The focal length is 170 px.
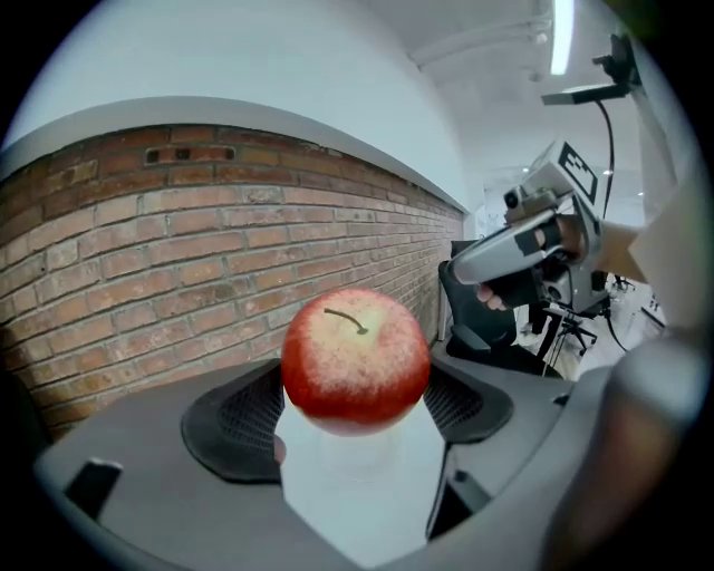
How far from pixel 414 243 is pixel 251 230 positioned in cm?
93.4

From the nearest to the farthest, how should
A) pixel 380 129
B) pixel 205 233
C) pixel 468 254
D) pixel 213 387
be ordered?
pixel 213 387 < pixel 468 254 < pixel 205 233 < pixel 380 129

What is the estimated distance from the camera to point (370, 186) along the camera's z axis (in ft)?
2.276

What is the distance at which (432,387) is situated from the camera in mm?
70

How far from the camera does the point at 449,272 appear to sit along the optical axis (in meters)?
0.131

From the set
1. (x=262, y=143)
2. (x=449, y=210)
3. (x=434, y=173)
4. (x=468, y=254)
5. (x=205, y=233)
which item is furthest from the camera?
(x=449, y=210)

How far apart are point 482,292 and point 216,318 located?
0.501 meters

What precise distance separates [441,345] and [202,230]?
1930mm

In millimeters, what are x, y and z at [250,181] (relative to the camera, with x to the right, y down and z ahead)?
(-271, -258, 356)

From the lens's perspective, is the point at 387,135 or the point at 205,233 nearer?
the point at 205,233

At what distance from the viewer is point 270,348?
1.418 feet

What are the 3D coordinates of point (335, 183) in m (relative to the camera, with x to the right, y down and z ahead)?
(-0.071, -0.350, 0.552)

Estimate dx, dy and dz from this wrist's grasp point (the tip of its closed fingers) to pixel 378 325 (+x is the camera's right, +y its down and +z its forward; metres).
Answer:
(0.002, -0.036, -0.045)

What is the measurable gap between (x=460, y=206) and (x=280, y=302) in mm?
2222

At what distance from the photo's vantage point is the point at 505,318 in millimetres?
805

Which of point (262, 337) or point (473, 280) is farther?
point (262, 337)

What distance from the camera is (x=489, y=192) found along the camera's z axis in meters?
2.639

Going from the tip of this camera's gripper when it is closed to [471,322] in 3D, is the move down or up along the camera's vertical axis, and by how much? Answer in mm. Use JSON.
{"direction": "down", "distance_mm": 198}

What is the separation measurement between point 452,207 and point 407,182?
51.06 inches

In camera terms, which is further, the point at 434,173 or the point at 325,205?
the point at 434,173

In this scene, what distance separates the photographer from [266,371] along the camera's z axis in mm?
61

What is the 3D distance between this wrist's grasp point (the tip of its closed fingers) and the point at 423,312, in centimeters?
125.3

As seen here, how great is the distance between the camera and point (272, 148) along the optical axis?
37.8cm

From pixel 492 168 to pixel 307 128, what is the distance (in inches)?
125.00

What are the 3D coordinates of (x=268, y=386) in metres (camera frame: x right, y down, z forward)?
(-0.038, 0.046, 0.061)

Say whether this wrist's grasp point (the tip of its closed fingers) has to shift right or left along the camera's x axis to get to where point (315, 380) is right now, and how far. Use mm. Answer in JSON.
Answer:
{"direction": "left", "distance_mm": 22}

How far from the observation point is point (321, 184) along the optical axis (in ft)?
1.688
